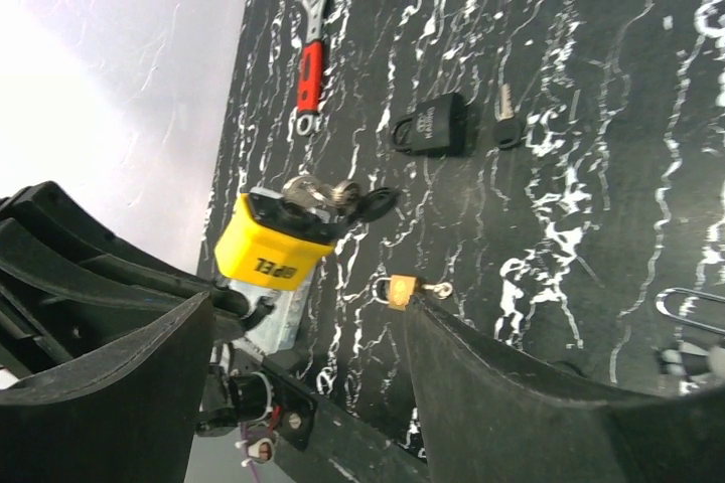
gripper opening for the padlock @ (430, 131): 5 centimetres.
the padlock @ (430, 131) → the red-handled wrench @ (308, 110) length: 22 centimetres.
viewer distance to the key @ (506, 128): 40 centimetres.
